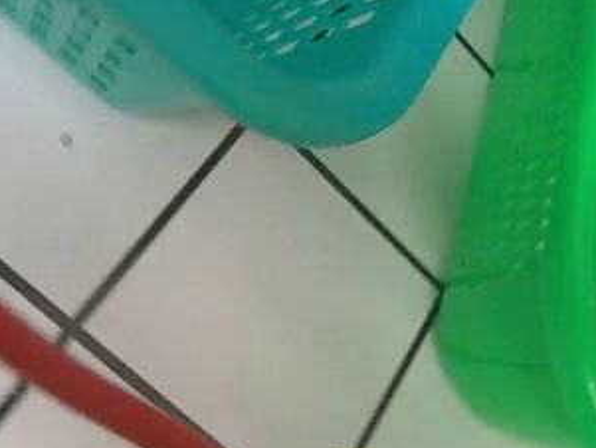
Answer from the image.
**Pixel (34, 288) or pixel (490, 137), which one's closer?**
pixel (34, 288)

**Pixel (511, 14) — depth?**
33.2 cm

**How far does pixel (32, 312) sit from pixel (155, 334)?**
3.6 cm

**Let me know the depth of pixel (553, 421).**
23.2 cm

